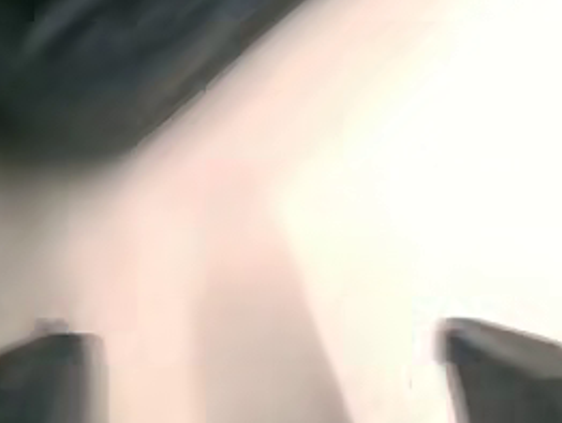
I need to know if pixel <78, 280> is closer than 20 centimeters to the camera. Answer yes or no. Yes.
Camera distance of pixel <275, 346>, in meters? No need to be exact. 0.13 meters or so.
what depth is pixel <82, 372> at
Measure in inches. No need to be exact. Depth: 4 inches.
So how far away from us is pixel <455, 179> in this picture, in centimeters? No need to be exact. 15 centimeters.
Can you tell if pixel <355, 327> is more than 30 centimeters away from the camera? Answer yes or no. No.
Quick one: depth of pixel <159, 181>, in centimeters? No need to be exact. It's 14 centimeters away.
